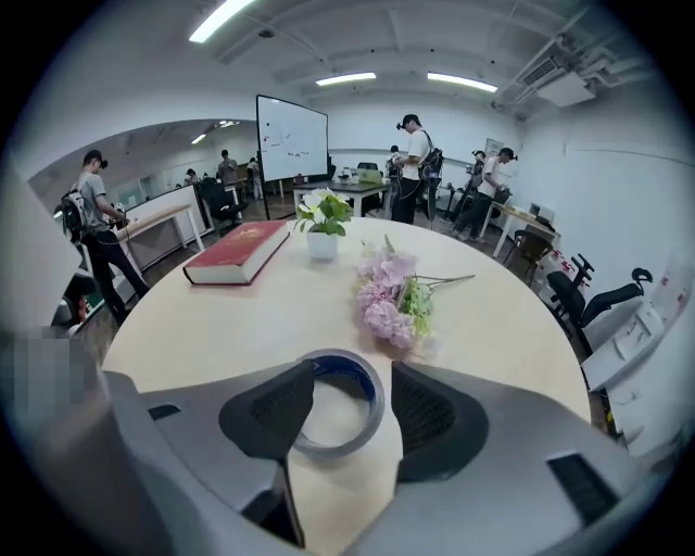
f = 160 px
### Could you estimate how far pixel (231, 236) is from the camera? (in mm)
398 millimeters

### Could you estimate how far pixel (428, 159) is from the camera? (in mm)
1460 millimeters

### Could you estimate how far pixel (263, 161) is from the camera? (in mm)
1302 millimeters

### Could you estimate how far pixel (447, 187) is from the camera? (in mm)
3399 millimeters

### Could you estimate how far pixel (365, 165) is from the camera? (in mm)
2474 millimeters

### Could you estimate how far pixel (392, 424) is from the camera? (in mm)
133 millimeters

